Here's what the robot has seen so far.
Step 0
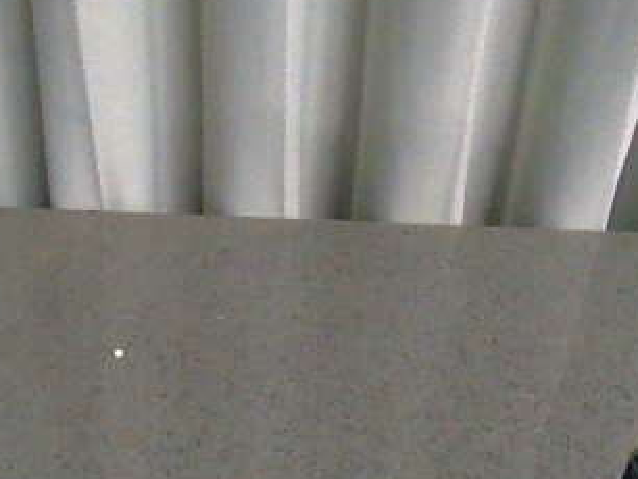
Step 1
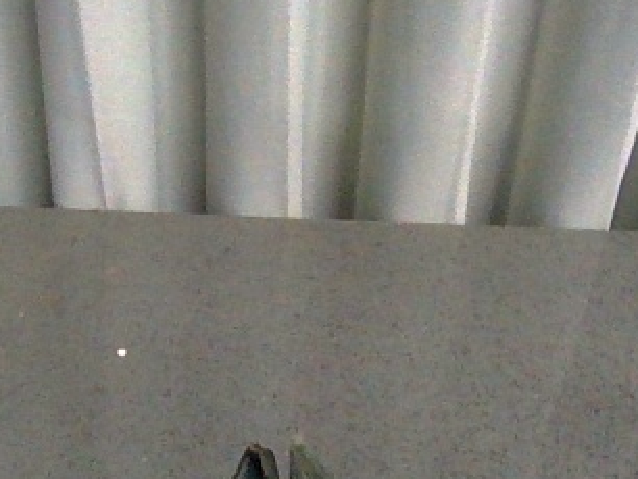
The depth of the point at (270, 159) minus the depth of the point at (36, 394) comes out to 201 mm.
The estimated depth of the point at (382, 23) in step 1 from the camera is 648 mm.
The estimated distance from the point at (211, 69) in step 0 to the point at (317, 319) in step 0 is 215 mm.
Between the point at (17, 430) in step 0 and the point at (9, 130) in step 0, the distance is 303 mm.
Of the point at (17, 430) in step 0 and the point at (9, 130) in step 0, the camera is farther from the point at (9, 130) in step 0.
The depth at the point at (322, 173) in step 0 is 718 mm.
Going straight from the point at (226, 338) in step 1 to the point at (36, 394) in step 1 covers 130 mm.
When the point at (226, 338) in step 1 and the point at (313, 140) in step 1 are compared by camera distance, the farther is the point at (313, 140) in step 1.
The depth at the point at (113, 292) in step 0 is 589 mm.
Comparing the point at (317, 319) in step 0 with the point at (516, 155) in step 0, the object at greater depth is the point at (516, 155) in step 0.
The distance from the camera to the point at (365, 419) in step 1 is 475 mm.
